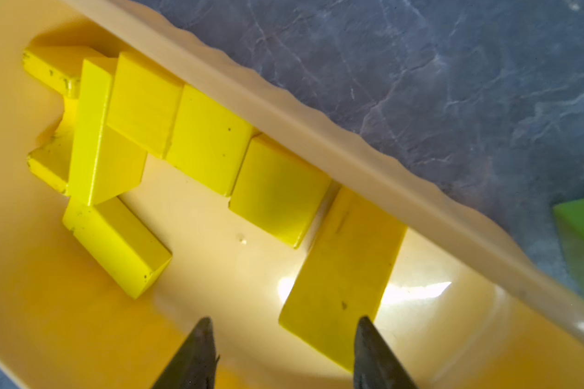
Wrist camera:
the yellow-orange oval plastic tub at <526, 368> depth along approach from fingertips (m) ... 0.007
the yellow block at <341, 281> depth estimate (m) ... 0.110
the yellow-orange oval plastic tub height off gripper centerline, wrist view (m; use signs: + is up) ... -0.023
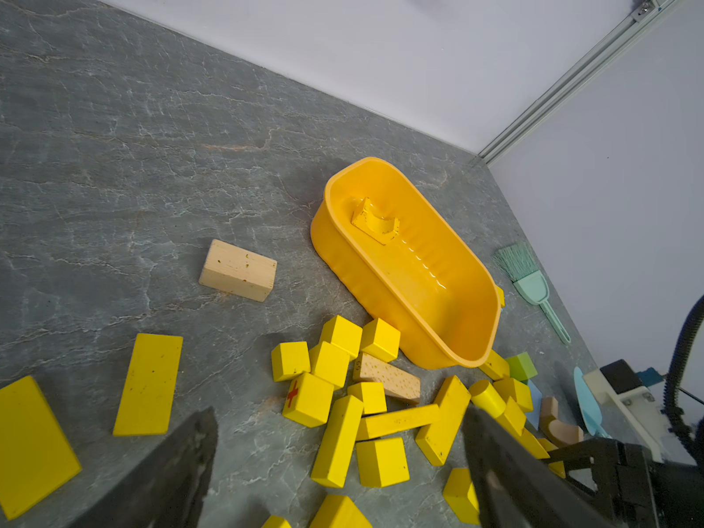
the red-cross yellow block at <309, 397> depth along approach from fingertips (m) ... 0.102
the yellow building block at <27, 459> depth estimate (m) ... 0.164
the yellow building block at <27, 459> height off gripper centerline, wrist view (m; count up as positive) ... -0.078
